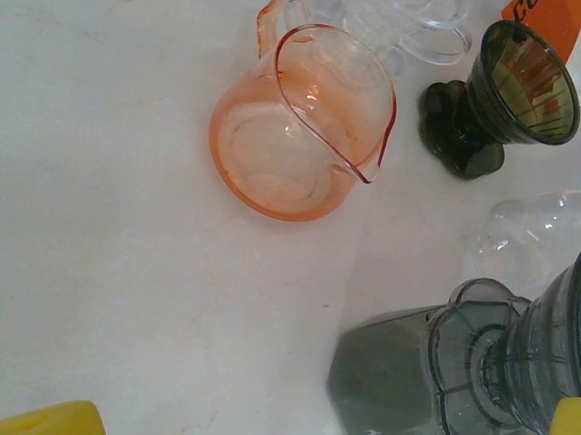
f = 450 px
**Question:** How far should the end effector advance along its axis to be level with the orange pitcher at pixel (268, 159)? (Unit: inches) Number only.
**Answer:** 9.3

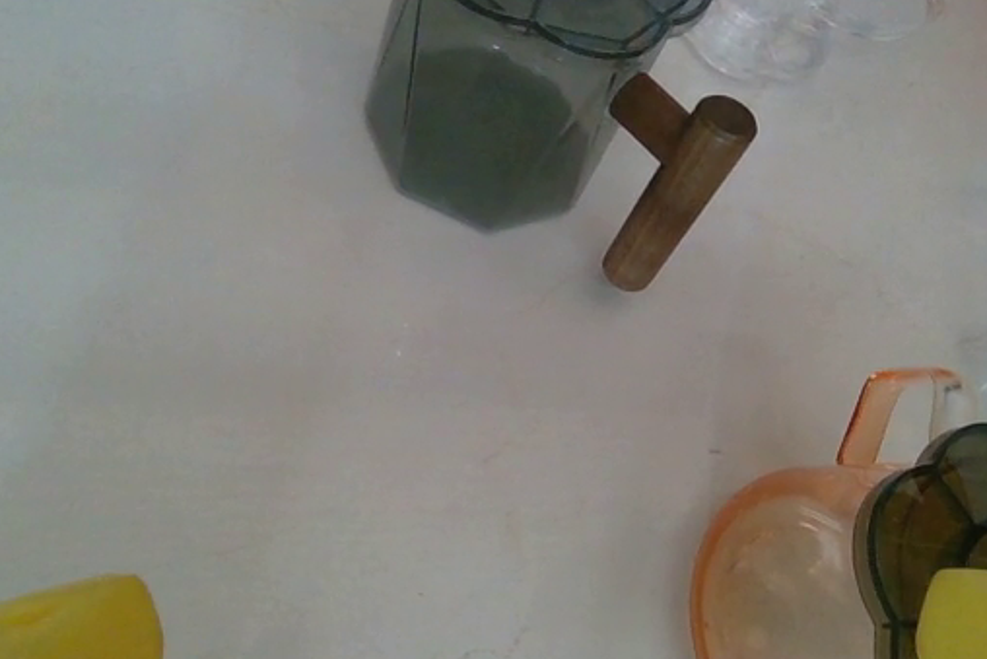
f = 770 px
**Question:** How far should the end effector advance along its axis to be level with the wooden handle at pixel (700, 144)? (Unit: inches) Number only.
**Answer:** 5.9

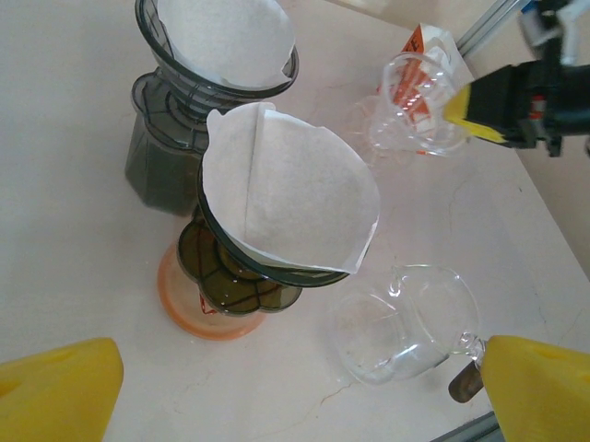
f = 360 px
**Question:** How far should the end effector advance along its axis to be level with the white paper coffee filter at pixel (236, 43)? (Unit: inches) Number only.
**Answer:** 7.0

